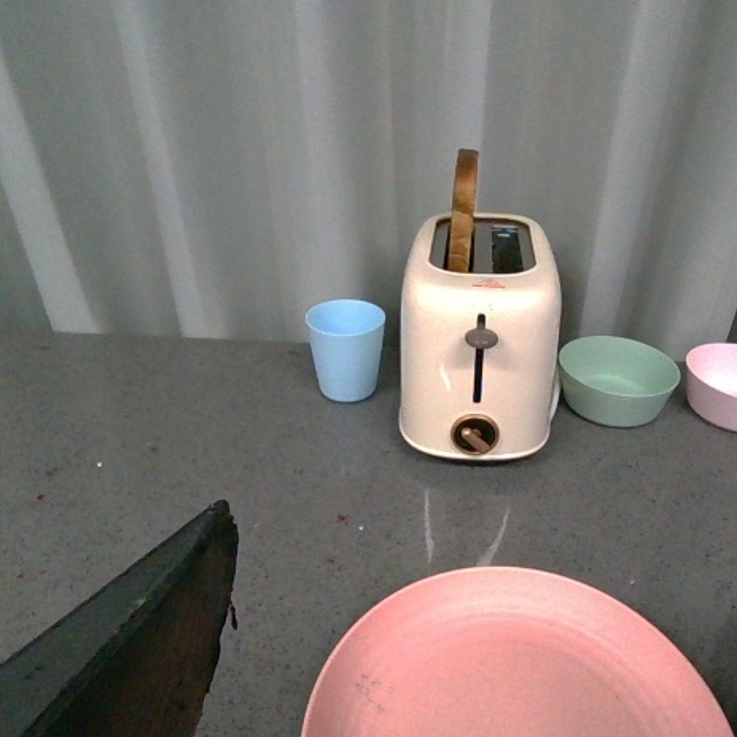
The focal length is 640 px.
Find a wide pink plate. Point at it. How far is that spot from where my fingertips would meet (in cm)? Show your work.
Where the fingertips would meet: at (491, 525), depth ≈ 10.2 cm
Wide pink plate: at (479, 664), depth ≈ 39.6 cm
Forward = object depth - fingertip depth = 39.6 - 10.2 = 29.4 cm
Right of the fingertips ≈ 1.9 cm
Down from the fingertips ≈ 14.9 cm
Total distance = sqrt(forward^2 + right^2 + down^2) = sqrt(29.4^2 + 1.9^2 + 14.9^2) = 33.0 cm
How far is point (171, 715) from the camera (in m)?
0.08
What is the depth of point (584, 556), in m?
0.48
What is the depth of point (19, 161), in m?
0.63
